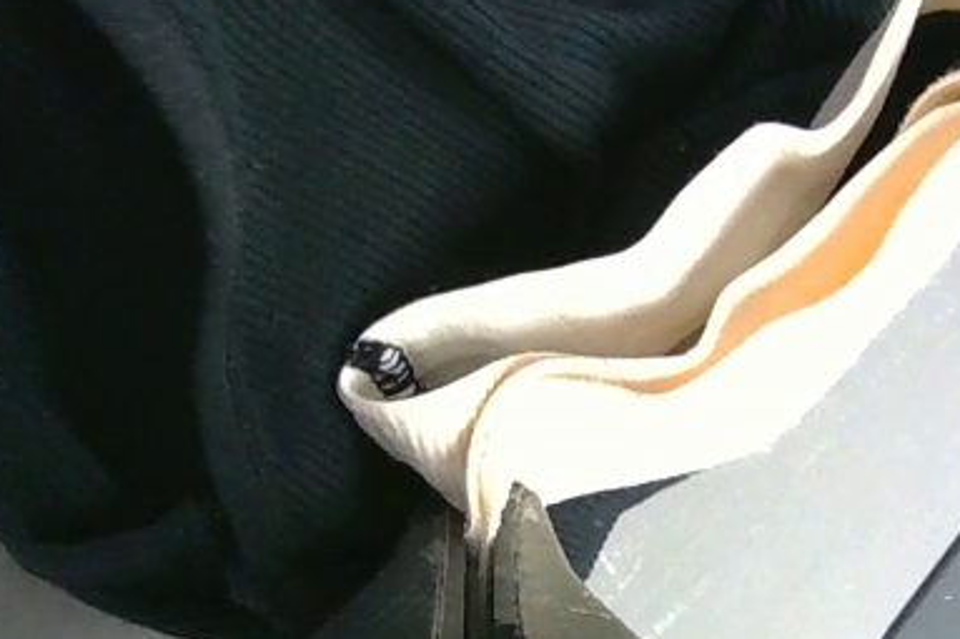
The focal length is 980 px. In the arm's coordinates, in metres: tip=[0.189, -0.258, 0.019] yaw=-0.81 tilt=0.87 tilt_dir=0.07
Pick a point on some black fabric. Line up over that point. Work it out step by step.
Black fabric: pixel (459, 61)
Spot straight below the gripper: (450, 500)
Error right in the picture ≈ -0.010 m
Error up in the picture ≈ 0.065 m
Picture right, in the arm's axes = (cos(yaw), sin(yaw)) = (cos(-0.81), sin(-0.81)) = (0.689, -0.724)
Picture up, in the arm's axes = (-sin(yaw), cos(yaw)) = (0.724, 0.689)
Move = error right × picture right + error up × picture up = -0.010 × (0.689, -0.724) + 0.065 × (0.724, 0.689) = (0.040, 0.052) m
New position = tip + move = (0.189, -0.258) + (0.040, 0.052) = (0.229, -0.206) m
Length of the move = √(0.040² + 0.052²) = 0.066 m
Lined up before the move (within 0.02 m)? 0.066 ≥ 0.02, so no
